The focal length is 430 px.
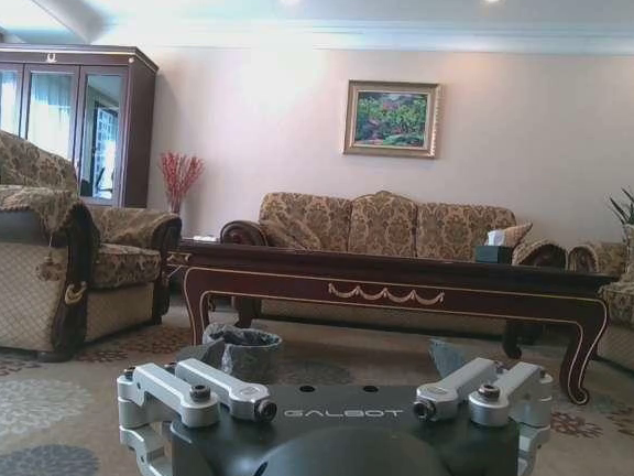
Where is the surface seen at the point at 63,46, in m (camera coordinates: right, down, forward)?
(-2.128, -1.604, 3.578)

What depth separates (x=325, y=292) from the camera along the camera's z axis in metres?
1.723

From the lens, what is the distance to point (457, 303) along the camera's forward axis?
5.492 ft

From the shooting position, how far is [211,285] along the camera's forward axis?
1764 mm

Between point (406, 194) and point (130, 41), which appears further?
point (130, 41)

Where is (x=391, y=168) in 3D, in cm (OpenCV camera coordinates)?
(64.1, -60.5, 376.6)

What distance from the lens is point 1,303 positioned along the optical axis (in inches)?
63.43

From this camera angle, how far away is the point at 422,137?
12.246 feet

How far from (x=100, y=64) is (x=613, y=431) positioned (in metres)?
4.091

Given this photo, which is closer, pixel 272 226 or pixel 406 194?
pixel 272 226

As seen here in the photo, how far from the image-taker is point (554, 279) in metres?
1.636

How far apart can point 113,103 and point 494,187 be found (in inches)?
129.98

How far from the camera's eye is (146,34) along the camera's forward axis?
4001mm

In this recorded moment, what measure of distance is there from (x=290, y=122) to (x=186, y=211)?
1219 millimetres

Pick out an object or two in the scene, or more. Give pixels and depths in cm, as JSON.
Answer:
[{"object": "table", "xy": [390, 283], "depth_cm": 169.6}, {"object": "bin", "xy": [241, 350], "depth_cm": 108.6}]

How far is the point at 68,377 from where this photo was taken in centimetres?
147.8

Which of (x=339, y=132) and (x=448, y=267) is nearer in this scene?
(x=448, y=267)

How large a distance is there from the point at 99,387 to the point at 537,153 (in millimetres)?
3612
